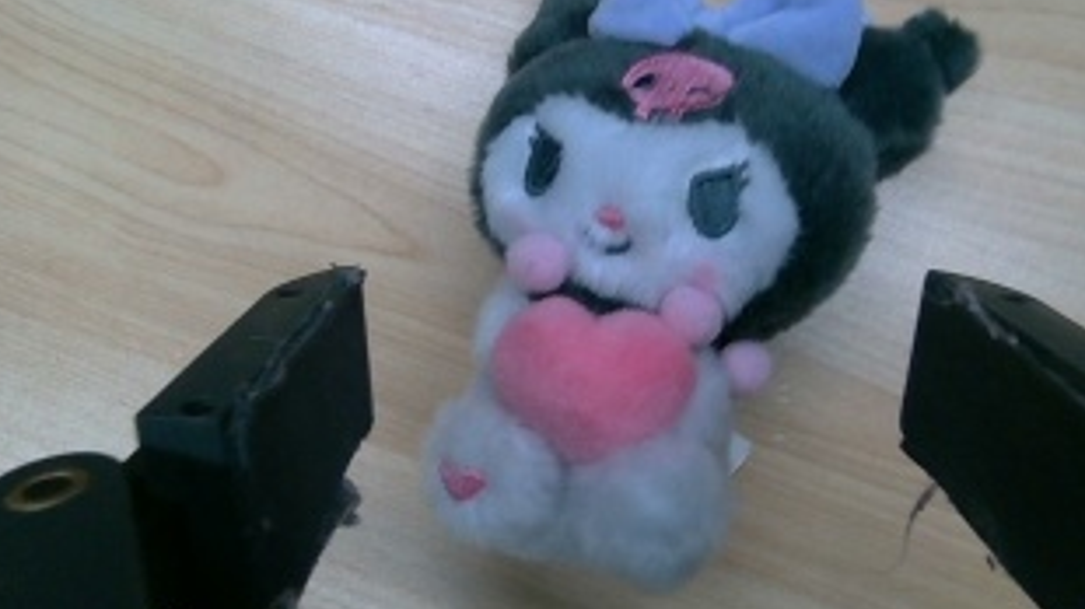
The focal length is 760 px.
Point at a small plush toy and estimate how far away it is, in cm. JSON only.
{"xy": [701, 127], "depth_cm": 12.0}
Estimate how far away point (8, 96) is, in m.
0.18
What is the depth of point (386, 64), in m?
0.18
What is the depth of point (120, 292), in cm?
16.7
